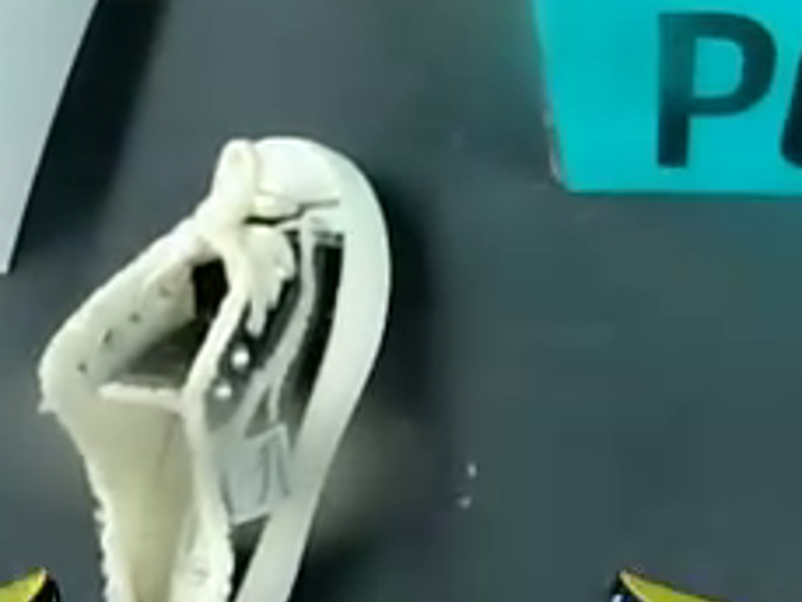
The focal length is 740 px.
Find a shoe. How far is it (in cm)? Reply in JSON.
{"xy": [208, 376], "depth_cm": 27.5}
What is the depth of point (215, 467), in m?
0.288
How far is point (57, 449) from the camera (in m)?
0.413
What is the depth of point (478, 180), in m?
0.380
